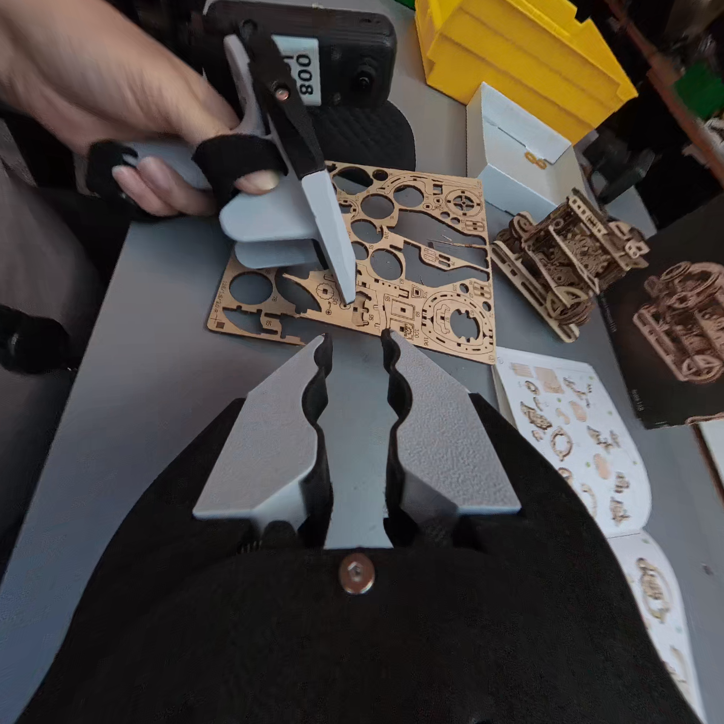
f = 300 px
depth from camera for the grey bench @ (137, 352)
16.1 cm
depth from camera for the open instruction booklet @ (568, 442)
24.5 cm
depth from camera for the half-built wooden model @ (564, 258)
28.4 cm
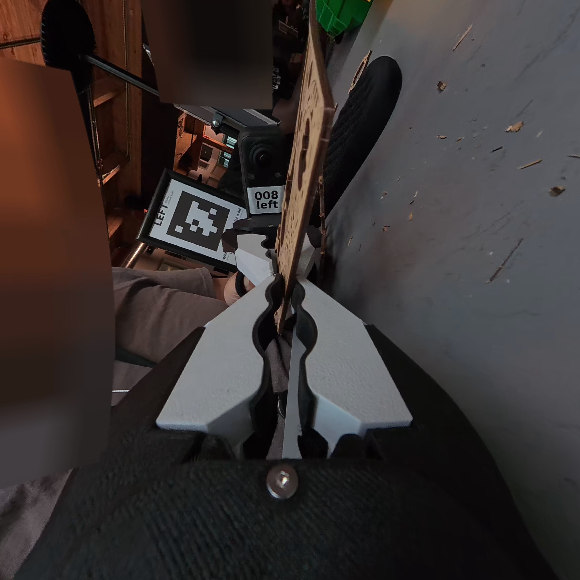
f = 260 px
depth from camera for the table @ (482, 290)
10.0 cm
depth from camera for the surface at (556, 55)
10.6 cm
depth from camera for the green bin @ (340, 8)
51.9 cm
